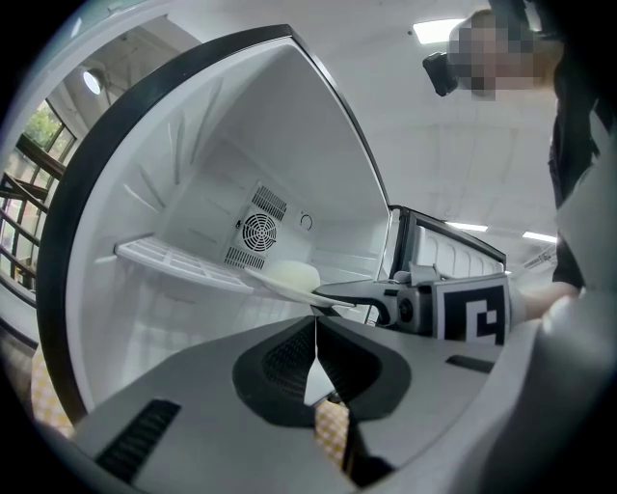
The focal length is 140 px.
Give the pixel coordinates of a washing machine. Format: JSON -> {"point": null}
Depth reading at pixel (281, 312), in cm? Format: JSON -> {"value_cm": 37.4}
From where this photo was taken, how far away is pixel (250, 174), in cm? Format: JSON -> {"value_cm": 26.9}
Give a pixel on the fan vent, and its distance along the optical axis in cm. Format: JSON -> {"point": [257, 232], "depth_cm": 29.6}
